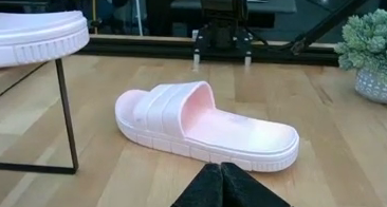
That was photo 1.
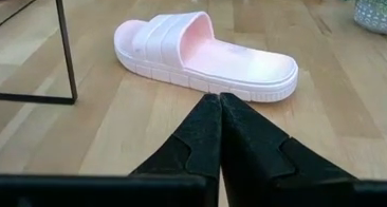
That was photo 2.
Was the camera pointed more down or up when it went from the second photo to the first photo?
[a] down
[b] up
b
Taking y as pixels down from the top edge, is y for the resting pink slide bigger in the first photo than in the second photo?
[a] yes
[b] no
a
